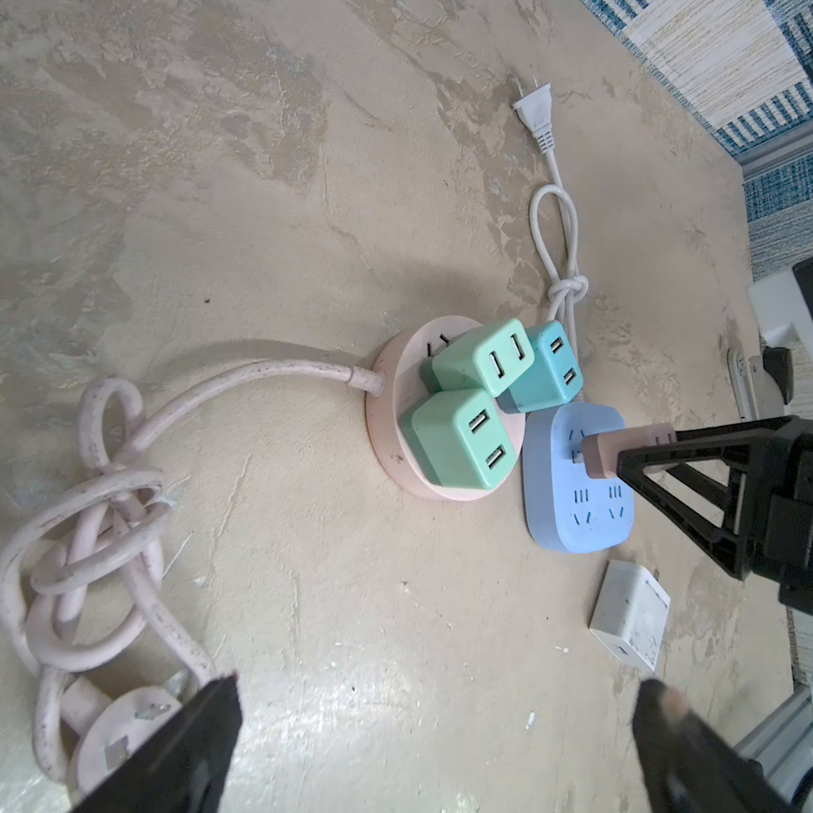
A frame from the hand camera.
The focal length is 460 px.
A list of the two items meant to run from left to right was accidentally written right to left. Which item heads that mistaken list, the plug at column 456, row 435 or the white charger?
the white charger
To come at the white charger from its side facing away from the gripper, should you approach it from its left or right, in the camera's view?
right
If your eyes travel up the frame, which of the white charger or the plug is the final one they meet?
the plug
